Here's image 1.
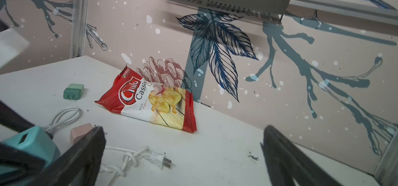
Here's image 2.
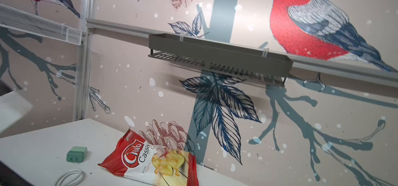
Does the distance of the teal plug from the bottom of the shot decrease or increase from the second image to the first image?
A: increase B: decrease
A
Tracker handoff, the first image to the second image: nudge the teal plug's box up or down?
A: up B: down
B
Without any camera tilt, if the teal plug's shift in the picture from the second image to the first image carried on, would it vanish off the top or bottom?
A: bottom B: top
B
